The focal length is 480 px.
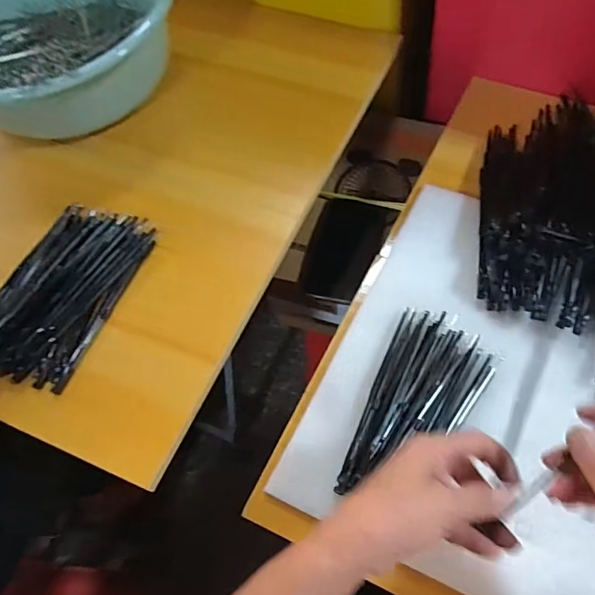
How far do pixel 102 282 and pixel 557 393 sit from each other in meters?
0.489

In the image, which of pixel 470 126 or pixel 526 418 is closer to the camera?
pixel 526 418

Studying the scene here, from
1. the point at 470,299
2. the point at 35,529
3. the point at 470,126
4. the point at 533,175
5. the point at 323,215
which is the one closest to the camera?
the point at 470,299

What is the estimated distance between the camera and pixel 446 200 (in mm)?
575

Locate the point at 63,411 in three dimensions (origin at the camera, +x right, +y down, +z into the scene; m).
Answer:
(-0.234, 0.121, 0.500)

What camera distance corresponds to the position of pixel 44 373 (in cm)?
52.1

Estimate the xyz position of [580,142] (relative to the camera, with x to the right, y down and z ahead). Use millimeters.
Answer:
(337, -177, 572)

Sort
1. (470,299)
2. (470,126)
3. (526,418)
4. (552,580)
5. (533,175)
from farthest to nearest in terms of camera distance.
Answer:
(470,126)
(533,175)
(470,299)
(526,418)
(552,580)

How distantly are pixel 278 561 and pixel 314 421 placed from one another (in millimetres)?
188

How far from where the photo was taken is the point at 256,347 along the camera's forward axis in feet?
3.910

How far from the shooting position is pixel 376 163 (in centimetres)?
78.8

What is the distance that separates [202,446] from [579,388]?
90.1 cm

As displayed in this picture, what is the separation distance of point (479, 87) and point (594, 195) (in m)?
0.288

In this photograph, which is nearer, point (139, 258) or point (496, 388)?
point (496, 388)

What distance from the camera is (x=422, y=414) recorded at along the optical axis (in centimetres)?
43.7

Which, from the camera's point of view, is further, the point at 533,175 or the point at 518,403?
the point at 533,175

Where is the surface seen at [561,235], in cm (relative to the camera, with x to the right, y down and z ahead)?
(26.8, -5.9, 47.5)

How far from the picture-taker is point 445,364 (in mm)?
463

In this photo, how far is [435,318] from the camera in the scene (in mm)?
490

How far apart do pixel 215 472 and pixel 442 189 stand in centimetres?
86.8

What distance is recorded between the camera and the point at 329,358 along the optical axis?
0.502 m

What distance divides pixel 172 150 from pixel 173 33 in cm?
14.3

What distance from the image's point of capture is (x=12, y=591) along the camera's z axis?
67.1 centimetres
